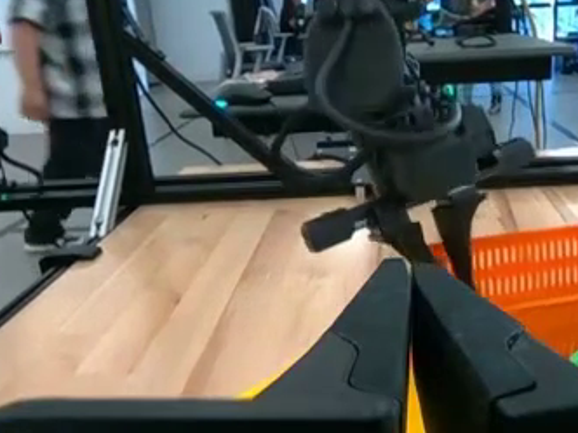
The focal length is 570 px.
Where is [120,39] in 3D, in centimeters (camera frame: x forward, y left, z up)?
(73.1, 20.9, 22.5)

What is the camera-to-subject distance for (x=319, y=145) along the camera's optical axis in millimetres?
997

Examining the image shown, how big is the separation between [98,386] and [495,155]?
329 millimetres

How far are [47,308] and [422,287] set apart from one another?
21.08 inches

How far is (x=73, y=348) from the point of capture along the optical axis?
48.8 centimetres

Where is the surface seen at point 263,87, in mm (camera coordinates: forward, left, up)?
(1119, 46, 255)

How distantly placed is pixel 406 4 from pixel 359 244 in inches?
11.52

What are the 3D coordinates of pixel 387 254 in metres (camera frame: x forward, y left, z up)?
(0.577, -0.102, -0.039)

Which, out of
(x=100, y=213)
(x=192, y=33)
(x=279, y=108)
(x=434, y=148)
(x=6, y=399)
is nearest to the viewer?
(x=434, y=148)

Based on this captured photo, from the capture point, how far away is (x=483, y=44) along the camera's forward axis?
1101 millimetres

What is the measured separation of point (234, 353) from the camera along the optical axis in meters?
0.447

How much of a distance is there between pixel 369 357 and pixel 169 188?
761 millimetres

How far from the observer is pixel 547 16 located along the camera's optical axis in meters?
3.950

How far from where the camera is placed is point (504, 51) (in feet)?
3.251

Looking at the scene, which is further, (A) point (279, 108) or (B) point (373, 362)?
(A) point (279, 108)

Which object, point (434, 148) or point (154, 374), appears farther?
point (154, 374)

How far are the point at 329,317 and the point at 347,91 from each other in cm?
21.9

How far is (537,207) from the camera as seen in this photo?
25.51 inches

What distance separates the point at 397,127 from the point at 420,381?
261mm

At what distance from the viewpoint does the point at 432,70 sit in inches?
40.23

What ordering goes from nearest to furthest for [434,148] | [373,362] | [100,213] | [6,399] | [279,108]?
[373,362] < [434,148] < [6,399] < [100,213] < [279,108]

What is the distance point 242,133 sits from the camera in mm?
770

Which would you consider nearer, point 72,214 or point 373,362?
point 373,362
